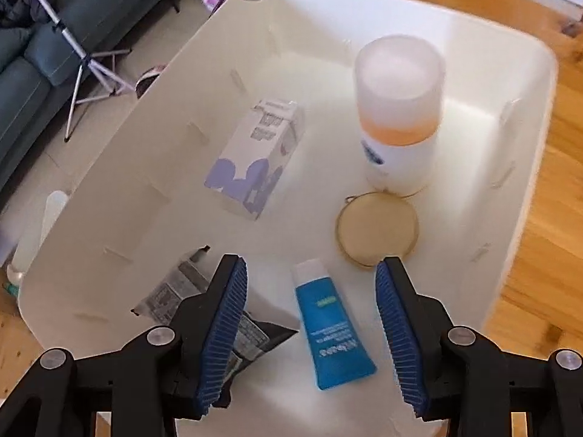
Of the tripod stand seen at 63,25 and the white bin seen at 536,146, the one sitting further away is the tripod stand.
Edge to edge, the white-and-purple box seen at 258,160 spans 4.6 cm.
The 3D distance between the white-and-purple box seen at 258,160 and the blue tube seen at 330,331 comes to 12.1 cm.
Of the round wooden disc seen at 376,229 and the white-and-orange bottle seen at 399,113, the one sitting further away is the round wooden disc.
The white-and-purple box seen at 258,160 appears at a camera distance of 25.0 cm.
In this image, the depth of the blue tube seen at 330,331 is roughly 20.6 cm.
